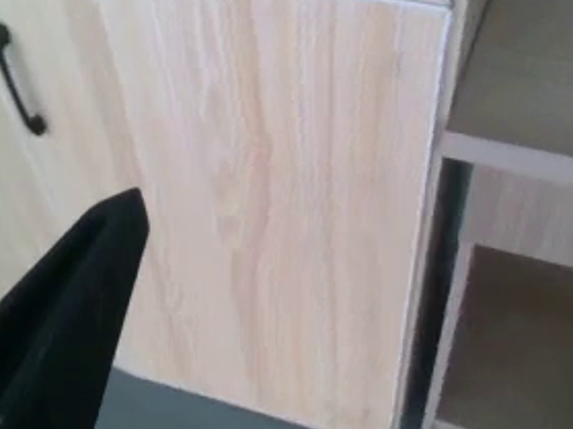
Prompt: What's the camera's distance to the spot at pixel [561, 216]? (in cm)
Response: 56.8 cm

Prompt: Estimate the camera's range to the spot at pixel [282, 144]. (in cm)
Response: 61.4 cm

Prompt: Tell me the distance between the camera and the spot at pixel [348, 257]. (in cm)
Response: 69.3 cm

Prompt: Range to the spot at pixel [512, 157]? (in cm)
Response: 53.3 cm

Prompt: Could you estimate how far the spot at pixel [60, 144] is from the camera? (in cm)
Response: 72.5 cm

